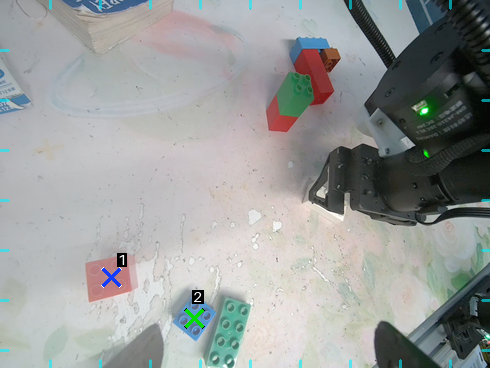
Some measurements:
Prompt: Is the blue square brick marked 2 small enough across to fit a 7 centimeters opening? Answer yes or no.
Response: Yes.

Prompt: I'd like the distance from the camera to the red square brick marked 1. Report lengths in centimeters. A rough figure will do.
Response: I'd say 19 centimeters.

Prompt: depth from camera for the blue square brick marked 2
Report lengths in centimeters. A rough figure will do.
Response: 22 centimeters or so.

